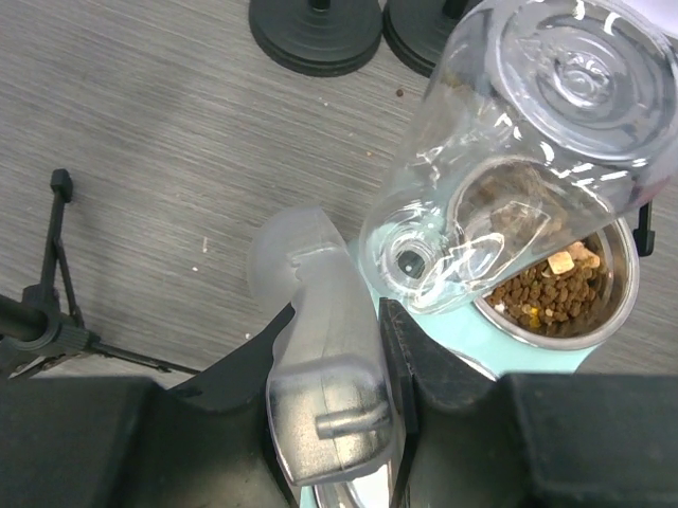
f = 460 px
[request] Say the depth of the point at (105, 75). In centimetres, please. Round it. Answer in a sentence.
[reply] I'd estimate 34 cm.
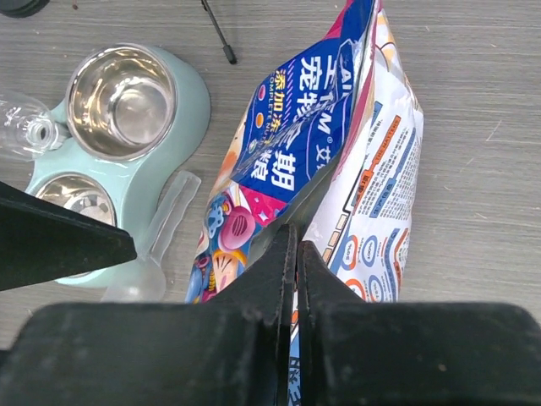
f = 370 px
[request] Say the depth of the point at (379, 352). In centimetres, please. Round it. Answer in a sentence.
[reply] I'd estimate 3 cm.
